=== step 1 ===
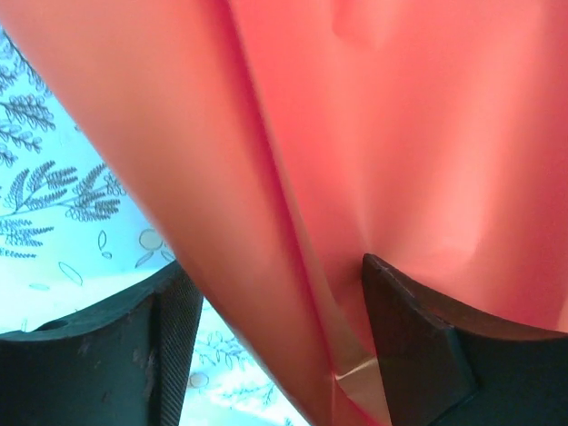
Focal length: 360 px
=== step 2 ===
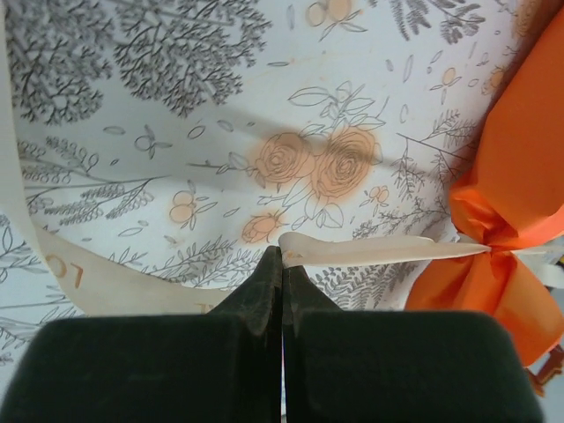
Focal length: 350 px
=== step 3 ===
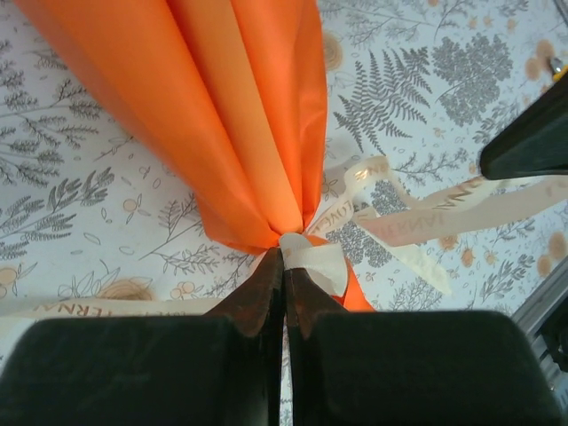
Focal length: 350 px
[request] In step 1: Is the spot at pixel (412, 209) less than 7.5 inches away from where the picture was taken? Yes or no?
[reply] yes
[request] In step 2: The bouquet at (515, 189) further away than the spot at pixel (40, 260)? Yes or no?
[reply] yes
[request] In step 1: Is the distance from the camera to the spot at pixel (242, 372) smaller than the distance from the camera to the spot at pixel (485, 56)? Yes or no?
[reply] no
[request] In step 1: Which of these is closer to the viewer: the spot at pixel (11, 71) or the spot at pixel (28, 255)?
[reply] the spot at pixel (11, 71)
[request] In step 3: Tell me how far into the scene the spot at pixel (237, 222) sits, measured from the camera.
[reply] 8.9 inches
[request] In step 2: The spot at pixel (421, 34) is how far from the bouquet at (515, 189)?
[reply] 4.2 inches
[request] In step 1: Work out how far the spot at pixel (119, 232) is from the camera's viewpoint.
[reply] 5.6 inches
